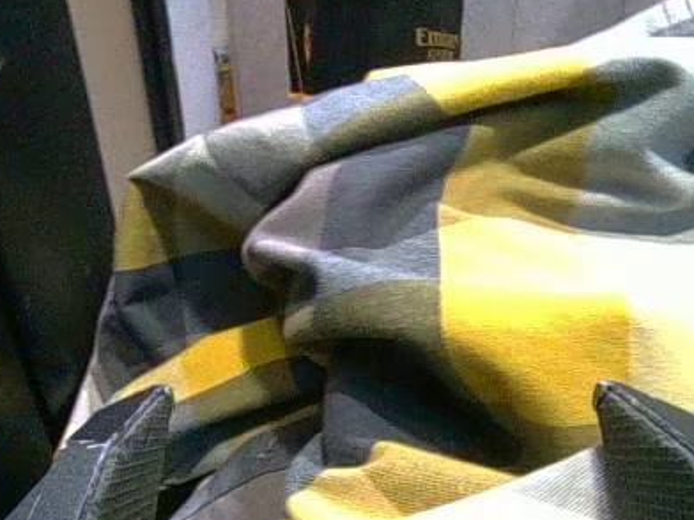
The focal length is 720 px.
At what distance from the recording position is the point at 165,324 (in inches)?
10.85

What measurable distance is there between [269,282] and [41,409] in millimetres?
141

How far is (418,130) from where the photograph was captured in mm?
186

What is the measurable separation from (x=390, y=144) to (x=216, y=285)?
9.1 cm

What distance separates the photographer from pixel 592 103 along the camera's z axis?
0.562 ft

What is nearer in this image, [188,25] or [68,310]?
[68,310]

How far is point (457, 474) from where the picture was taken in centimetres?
12.8

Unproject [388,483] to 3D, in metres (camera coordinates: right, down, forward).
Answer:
(0.007, 0.041, 0.130)

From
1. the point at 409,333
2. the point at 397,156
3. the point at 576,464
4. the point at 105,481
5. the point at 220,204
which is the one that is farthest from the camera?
the point at 220,204

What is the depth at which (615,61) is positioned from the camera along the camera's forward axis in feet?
0.54

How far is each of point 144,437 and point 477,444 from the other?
6.9 cm

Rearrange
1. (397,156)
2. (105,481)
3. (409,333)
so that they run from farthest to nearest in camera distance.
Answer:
(397,156)
(409,333)
(105,481)

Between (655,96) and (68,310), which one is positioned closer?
(655,96)

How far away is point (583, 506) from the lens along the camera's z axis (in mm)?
111

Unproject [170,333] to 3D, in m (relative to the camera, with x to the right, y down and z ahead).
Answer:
(-0.067, 0.028, 0.272)

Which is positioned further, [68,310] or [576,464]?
[68,310]

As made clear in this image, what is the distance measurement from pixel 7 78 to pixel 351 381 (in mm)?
183

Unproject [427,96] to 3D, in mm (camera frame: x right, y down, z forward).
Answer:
(19, -39, 182)

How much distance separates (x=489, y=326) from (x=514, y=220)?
0.143ft

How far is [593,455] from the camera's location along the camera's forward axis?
4.50 inches

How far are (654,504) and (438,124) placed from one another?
0.370 ft

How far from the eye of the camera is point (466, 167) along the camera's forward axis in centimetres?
18.0

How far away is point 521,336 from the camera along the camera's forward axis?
13.3 centimetres
